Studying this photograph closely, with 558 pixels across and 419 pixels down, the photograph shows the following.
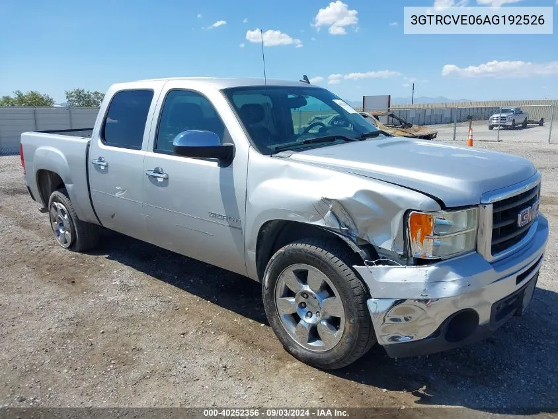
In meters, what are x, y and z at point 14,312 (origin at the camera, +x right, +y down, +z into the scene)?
(-2.36, 0.92, 4.14)

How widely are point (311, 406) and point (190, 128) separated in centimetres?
235

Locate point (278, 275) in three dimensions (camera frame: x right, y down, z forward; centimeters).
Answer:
(-1, 46, 321)

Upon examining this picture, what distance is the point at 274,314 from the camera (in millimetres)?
3301

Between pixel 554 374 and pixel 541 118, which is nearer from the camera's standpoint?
pixel 554 374

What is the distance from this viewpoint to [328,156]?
3.22 metres

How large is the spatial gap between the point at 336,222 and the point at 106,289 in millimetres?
2828

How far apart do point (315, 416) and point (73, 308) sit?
2571 mm

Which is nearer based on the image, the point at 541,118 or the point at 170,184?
the point at 170,184

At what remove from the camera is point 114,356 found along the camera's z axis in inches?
133

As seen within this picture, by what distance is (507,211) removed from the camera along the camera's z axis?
2850 mm

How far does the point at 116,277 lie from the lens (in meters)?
4.88

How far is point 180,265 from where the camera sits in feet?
16.9

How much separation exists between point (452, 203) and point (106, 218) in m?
3.54

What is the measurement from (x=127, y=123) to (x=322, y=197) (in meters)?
2.54

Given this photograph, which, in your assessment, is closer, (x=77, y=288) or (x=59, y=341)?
(x=59, y=341)

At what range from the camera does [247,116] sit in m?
3.64

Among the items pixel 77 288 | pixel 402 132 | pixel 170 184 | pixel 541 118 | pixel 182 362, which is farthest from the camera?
pixel 541 118

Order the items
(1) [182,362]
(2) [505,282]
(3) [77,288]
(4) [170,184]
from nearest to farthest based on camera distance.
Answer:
(2) [505,282] → (1) [182,362] → (4) [170,184] → (3) [77,288]

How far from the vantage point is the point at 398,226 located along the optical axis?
2570 millimetres

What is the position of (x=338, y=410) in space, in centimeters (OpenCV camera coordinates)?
(35, 118, 274)

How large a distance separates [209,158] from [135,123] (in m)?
1.29

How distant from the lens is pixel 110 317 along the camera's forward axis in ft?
13.1
